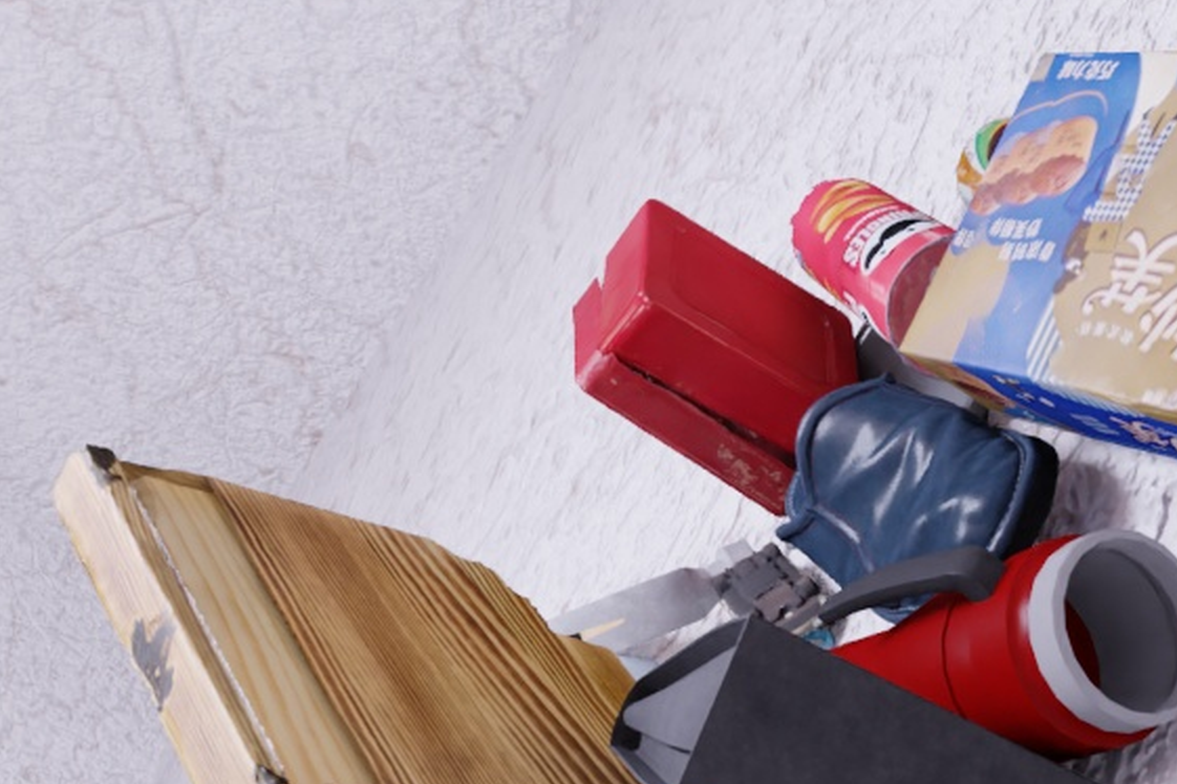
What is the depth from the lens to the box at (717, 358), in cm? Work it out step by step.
Opposite edges: (624, 229), (861, 378)
Real span across the line of sight ~ 16.2 cm
Apparent span = sqrt((861 - 624)**2 + (378 - 229)**2) = 280 px
Focal length ~ 1930 px
Depth = focal length * real span / apparent span = 1930 * 16.2 / 280 = 111.7 cm
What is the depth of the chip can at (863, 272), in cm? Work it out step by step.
Opposite edges: (792, 215), (927, 289)
Real span across the line of sight ~ 8.4 cm
Apparent span = sqrt((927 - 792)**2 + (289 - 215)**2) = 154 px
Depth = focal length * real span / apparent span = 1930 * 8.4 / 154 = 105.3 cm
